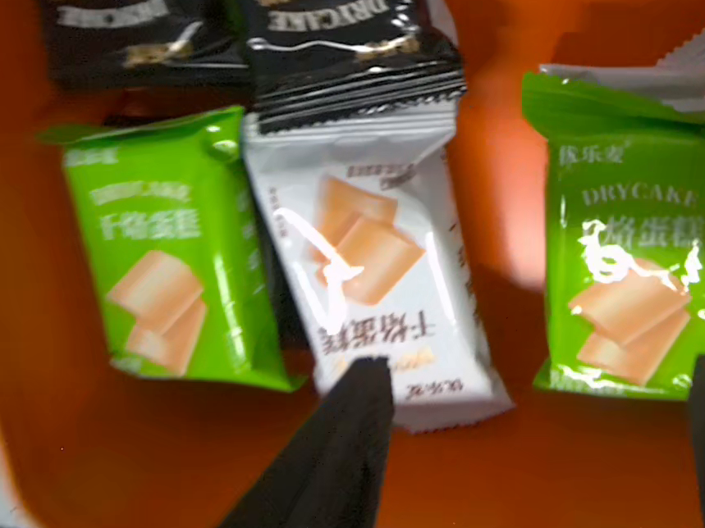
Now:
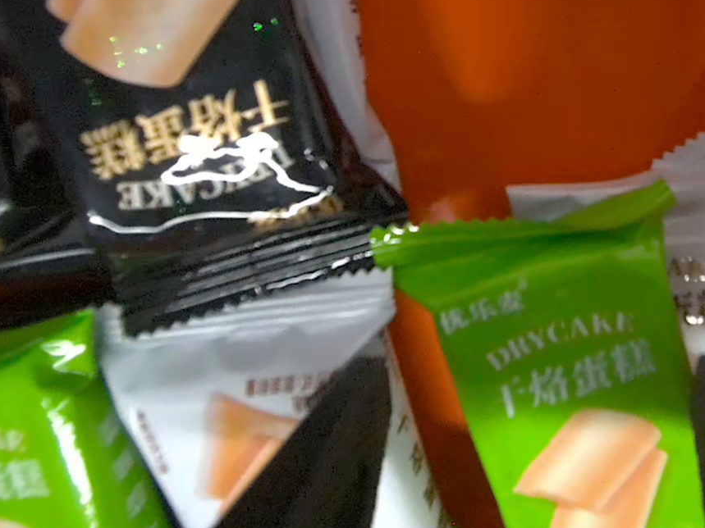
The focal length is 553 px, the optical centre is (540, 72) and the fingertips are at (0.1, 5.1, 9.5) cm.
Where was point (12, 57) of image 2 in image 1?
out of view
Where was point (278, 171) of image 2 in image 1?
[378, 15]
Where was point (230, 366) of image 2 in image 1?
[336, 158]
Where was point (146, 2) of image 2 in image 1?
out of view
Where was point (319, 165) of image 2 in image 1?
[406, 14]
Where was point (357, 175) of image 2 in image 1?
[431, 27]
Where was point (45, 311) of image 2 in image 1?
[211, 106]
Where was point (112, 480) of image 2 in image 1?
[241, 239]
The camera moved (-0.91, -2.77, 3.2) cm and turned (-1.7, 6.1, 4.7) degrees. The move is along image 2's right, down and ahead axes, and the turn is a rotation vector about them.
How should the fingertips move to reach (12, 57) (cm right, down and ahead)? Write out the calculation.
In image 1: out of view, so can't triangulate
Estimated depth ≈ 8.3 cm
Right of the camera = (x - centre x) * depth / focal length = (12 - 540) * 8.3 / 553 = -7.9 cm
Down from the camera = (y - centre y) * depth / focal length = (57 - 72) * 8.3 / 553 = -0.2 cm
Offset = (right, down, depth) - fingertips = (-7.9, -0.2, 8.3) - (0.1, 5.1, 9.5) = (-8.0, -5.3, -1.2) cm
Would closing now pinch that exact spot? no
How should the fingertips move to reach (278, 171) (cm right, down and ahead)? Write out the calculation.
In image 1: (378, 15)
Lens distortion: small
With the camera's turn undone = (378, 15) rotated by (1.7, -6.1, -4.7) degrees = (306, 12)
Shift in y = 12 - 171 = -159 px
Pixels from centre = 12 - 72 = -60 px
Depth = (focal length * move down - pixels from centre * move ahead) / shift = (553 * (-2.77) - (-60) * 3.2) / (-159) = (-1531.81 - (-192)) / (-159) = -1339.81 / (-159) = 8.4 cm
Right of the camera = (x - centre x) * depth / focal length = (278 - 540) * 8.4 / 553 = -4.0 cm
Down from the camera = (y - centre y) * depth / focal length = (171 - 72) * 8.4 / 553 = 1.5 cm
Offset = (right, down, depth) - fingertips = (-4.0, 1.5, 8.4) - (0.1, 5.1, 9.5) = (-4.1, -3.6, -1.1) cm
Would closing now pinch that exact spot? no
